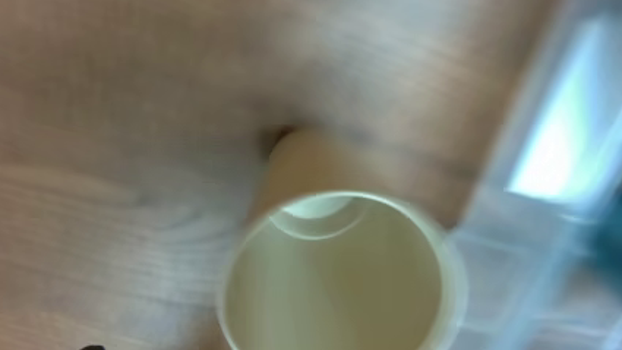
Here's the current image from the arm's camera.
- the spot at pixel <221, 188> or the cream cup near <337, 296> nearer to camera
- the cream cup near <337, 296>
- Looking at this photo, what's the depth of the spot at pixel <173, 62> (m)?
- about 0.309m
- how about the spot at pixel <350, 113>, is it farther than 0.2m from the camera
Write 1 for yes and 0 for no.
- 1
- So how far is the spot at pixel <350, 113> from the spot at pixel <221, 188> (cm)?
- about 10.3cm
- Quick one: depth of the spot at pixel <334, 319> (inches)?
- about 9.1in
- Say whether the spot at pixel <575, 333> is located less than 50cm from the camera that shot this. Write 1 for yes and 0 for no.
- 1
